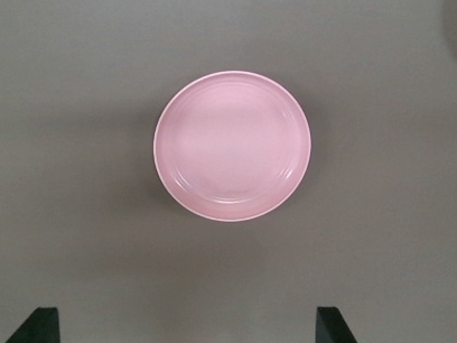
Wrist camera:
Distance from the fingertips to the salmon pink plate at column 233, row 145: 16.2 inches.
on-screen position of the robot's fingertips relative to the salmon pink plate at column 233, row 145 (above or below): Below.
